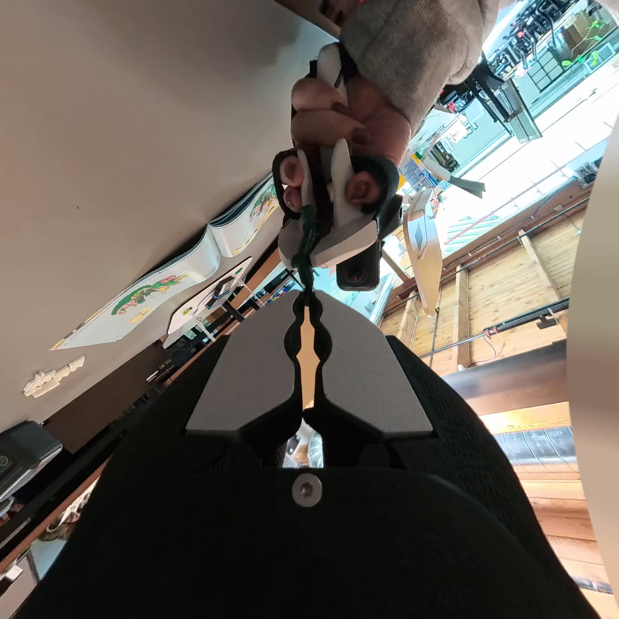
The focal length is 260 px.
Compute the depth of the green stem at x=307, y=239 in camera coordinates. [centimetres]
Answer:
approximately 13.8 cm
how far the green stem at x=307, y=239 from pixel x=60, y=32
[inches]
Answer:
approximately 4.4 in
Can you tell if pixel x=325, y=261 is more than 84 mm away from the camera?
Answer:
yes
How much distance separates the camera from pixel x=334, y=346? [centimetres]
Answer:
approximately 9.1 cm
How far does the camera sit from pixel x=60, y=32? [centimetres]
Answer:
approximately 8.5 cm
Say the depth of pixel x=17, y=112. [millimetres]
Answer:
approximately 93 mm
